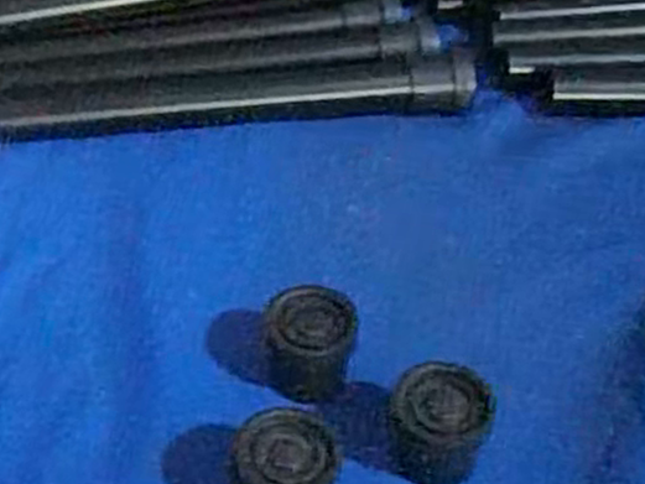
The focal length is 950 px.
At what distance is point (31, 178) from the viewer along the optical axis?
0.464 metres

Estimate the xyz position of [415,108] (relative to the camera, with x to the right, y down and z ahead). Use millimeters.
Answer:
(50, -72, 511)

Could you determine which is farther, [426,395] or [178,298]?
[178,298]

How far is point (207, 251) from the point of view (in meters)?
0.433

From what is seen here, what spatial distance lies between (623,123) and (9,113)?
1.067 feet

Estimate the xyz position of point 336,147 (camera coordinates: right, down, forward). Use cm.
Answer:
(0.7, -4.9, 49.0)

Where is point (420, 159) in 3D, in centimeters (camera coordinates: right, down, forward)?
(5.0, -4.3, 48.5)

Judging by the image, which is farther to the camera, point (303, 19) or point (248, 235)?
point (303, 19)

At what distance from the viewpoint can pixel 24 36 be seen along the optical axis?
20.40 inches

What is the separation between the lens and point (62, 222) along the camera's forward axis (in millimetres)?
443

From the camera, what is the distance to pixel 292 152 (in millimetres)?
486

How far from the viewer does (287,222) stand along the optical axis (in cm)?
44.8

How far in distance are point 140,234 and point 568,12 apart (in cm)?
29.0

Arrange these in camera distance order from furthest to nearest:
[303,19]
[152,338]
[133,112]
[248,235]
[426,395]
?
[303,19] → [133,112] → [248,235] → [152,338] → [426,395]

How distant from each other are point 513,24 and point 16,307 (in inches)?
12.75

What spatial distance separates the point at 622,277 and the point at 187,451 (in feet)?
0.652

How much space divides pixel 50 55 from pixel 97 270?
156 mm

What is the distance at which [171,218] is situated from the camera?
0.448m

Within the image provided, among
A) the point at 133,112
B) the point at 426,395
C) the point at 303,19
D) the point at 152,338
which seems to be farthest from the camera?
the point at 303,19

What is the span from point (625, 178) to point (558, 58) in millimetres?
98

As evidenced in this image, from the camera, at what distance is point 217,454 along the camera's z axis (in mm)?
351

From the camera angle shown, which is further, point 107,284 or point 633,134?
point 633,134

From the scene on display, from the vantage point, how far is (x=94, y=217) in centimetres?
44.6
